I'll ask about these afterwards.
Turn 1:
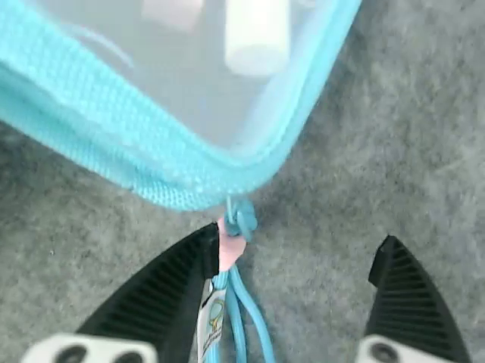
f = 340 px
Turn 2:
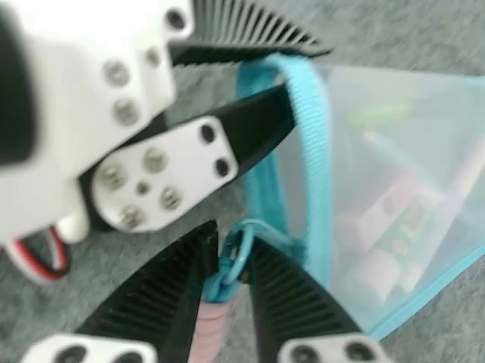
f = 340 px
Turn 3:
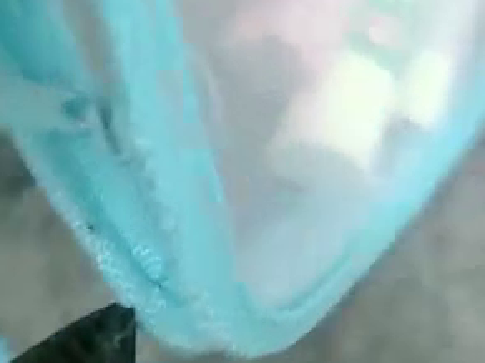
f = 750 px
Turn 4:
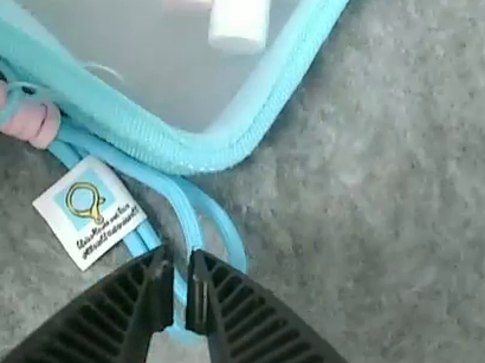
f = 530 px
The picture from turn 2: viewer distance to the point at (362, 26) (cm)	23.4
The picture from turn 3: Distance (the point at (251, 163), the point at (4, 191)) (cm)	6.4
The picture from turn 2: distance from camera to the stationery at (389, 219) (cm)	24.7
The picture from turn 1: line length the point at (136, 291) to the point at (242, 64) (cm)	12.5
